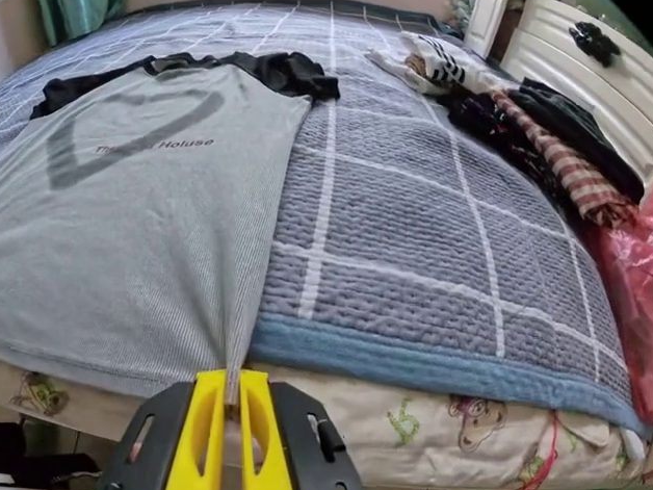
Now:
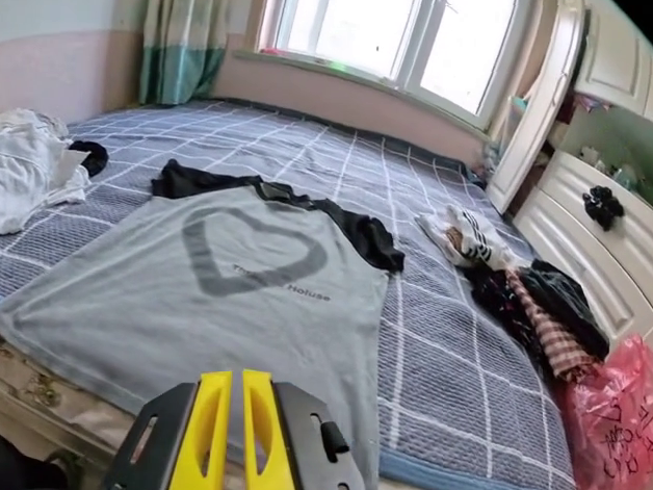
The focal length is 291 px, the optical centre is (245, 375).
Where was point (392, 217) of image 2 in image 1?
[331, 56]
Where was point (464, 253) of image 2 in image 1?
[430, 77]
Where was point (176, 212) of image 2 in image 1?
[48, 125]
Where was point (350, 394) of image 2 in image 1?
[222, 243]
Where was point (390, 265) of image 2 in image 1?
[314, 91]
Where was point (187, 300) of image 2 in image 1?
[34, 204]
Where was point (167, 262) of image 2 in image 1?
[26, 175]
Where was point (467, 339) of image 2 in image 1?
[444, 163]
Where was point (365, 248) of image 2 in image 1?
[281, 82]
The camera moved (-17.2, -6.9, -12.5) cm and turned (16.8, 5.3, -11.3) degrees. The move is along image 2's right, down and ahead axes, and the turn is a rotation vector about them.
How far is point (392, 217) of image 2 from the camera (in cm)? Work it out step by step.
In image 1: (331, 56)
Lens distortion: too large to triangulate
Estimated depth ≈ 77.0 cm
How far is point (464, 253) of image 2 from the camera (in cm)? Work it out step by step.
In image 1: (430, 77)
Lens distortion: too large to triangulate
Estimated depth ≈ 66.5 cm
